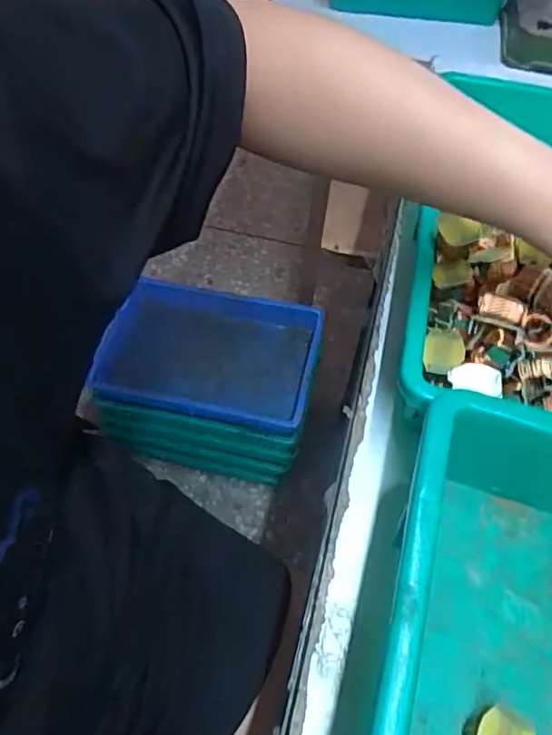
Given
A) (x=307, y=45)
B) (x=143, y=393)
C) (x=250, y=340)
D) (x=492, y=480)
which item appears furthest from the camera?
(x=250, y=340)

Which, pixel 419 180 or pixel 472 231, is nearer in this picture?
pixel 419 180

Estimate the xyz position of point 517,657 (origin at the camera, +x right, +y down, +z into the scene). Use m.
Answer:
(0.126, 0.151, 0.287)

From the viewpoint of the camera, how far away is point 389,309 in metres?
0.430

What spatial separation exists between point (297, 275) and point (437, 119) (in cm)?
119.0

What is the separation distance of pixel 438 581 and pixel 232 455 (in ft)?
2.458

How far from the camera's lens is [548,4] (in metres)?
0.708

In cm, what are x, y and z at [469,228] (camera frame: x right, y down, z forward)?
(12.7, -9.1, 36.0)

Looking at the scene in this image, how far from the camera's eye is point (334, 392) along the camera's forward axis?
117.4 cm

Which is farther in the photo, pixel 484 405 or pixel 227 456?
pixel 227 456

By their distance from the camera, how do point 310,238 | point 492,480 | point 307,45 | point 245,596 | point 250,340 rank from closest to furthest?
point 307,45, point 492,480, point 245,596, point 250,340, point 310,238

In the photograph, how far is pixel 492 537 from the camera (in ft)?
1.063

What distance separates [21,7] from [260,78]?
115 mm

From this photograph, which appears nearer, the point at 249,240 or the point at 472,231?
the point at 472,231

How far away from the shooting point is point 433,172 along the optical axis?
288 millimetres

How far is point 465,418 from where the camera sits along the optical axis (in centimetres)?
29.4

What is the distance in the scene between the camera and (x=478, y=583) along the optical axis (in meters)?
0.307

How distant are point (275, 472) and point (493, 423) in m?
0.782

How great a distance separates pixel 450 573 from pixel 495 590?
26 mm

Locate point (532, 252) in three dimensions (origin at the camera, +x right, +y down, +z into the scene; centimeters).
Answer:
(16.8, -7.5, 36.1)

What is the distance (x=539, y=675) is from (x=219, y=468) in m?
0.847

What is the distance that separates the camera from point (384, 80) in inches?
10.86

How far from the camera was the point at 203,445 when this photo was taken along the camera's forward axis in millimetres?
1032
